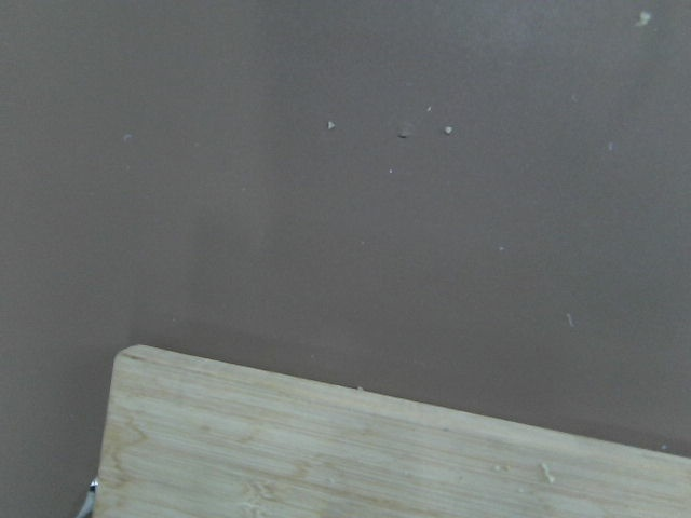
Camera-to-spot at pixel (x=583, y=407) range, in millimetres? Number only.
212
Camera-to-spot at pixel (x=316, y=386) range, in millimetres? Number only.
215
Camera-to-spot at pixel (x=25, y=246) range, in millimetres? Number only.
241
